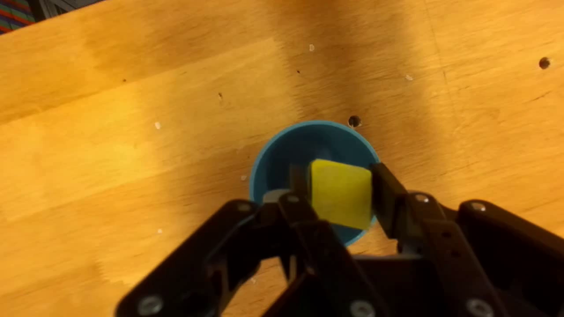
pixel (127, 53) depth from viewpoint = 10.8 inches
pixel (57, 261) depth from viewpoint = 11.3 inches
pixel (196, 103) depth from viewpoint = 10.9 inches
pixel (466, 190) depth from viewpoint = 10.9 inches
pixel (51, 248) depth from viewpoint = 11.3 inches
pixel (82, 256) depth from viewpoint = 11.3 inches
